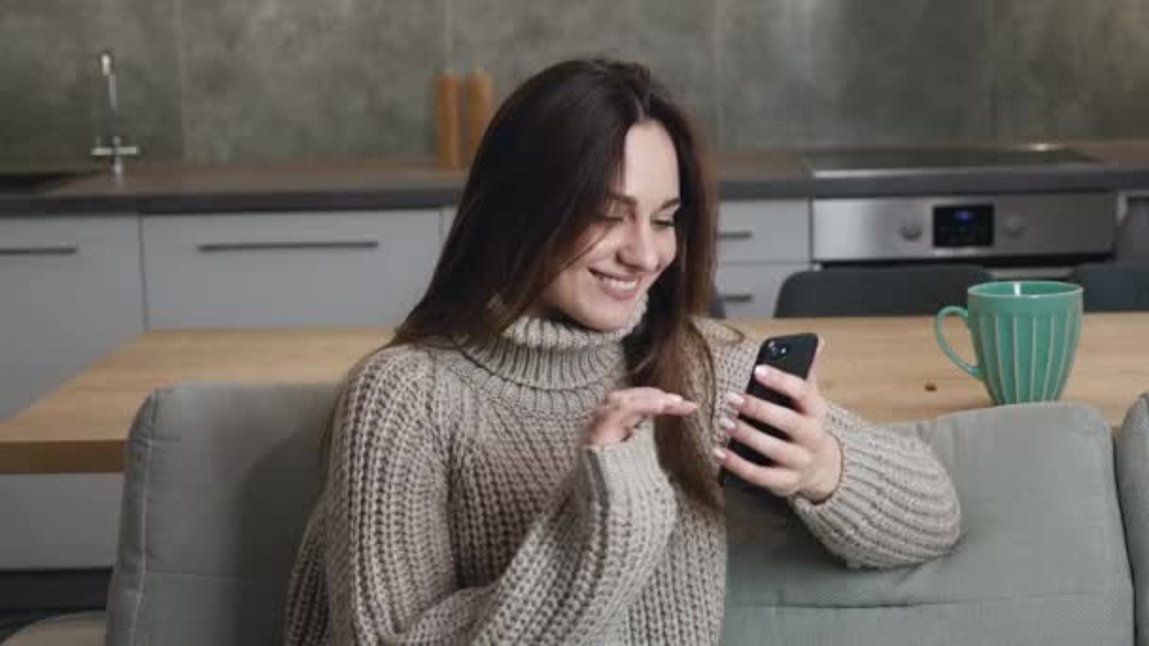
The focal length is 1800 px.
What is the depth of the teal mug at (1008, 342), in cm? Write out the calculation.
Edges: (934, 331), (1080, 331)
Physical size ≈ 16.6 cm
Size in pixels = 1080 - 934 = 146 px
Distance from the camera = focal length * physical size / size in pixels = 1800 * 16.6 / 146 = 204.7 cm
